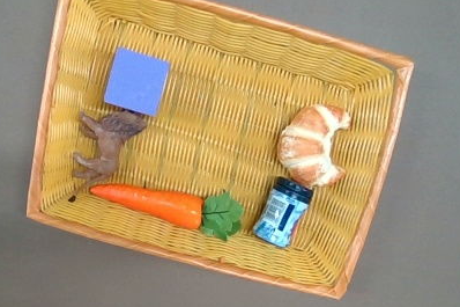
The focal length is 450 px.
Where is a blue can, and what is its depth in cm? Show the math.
Position in the image: (288, 203)
Edge pixels: (269, 241), (296, 183)
Size in the image = √((296 - 269)² + (241 - 183)²) = 64 px
Actual size ≈ 7.6 cm
Distance from the camera = focal length × actual size / size in the image = 450 × 7.6 / 64 = 53.4 cm
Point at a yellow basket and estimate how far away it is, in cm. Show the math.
Position in the image: (246, 70)
Edge pixels: (45, 90), (382, 182)
Size in the image = √((382 - 45)² + (182 - 90)²) = 349 px
Actual size ≈ 39.0 cm
Distance from the camera = focal length × actual size / size in the image = 450 × 39.0 / 349 = 50.3 cm
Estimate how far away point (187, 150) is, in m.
0.563
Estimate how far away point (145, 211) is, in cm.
55.7
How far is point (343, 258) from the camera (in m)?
0.535
